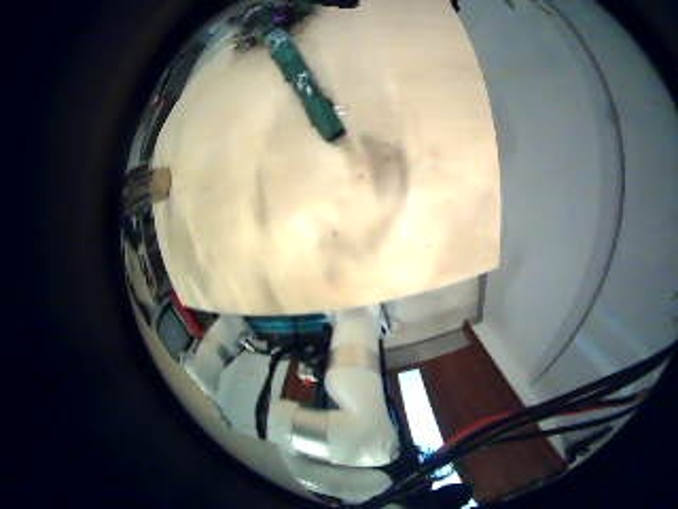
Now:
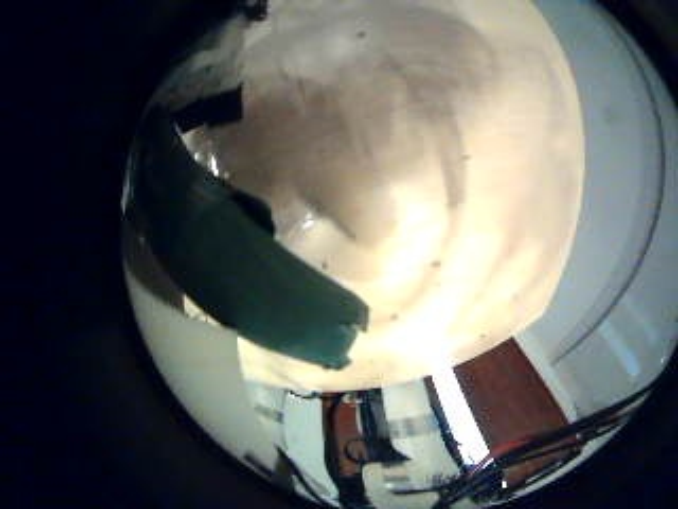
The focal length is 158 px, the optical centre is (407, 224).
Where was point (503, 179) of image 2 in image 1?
[417, 120]
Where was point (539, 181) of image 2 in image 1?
[441, 126]
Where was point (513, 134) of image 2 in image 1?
[423, 104]
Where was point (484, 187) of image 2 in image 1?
[407, 121]
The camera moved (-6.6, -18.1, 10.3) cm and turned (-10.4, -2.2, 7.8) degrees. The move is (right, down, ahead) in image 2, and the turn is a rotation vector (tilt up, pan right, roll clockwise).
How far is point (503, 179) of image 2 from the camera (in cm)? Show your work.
In image 1: (417, 120)
Lens distortion: too large to triangulate
Depth ≈ 9.6 cm
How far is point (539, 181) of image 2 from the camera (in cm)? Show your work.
In image 1: (441, 126)
Lens distortion: too large to triangulate
Depth ≈ 10.4 cm
